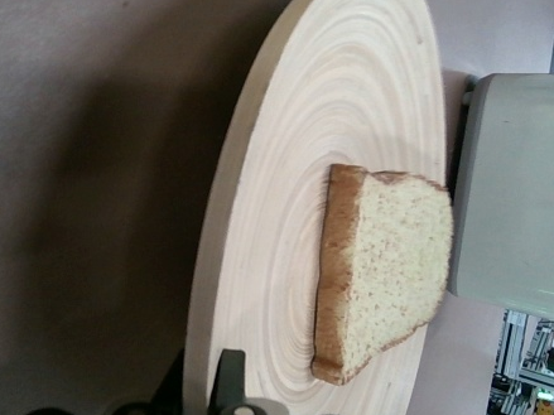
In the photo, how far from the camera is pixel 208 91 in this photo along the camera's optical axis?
19.2 cm

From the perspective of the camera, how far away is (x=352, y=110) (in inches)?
9.83

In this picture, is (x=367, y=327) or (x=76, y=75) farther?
(x=367, y=327)

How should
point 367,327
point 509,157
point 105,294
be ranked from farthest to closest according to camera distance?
point 509,157, point 367,327, point 105,294

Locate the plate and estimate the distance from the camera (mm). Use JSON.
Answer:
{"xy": [335, 155], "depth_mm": 248}

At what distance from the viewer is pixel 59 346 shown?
0.151 m

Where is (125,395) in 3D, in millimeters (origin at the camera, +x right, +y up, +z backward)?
(-57, -71, -178)

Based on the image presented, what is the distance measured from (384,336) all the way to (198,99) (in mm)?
186

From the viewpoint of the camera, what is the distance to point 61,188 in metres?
0.143

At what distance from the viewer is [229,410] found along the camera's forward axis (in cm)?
11.9

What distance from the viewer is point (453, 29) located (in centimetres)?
45.8

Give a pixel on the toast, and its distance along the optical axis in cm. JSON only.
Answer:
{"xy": [385, 270], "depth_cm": 28.6}

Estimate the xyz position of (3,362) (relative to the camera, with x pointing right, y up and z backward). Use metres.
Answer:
(-0.079, -0.045, -0.135)

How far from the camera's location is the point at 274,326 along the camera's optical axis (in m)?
0.220

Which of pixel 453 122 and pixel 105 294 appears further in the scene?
pixel 453 122

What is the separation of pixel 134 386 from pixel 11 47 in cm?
12.6

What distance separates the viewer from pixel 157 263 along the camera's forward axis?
0.598 feet

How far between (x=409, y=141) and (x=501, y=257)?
0.248 m

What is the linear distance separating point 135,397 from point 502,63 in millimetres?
656
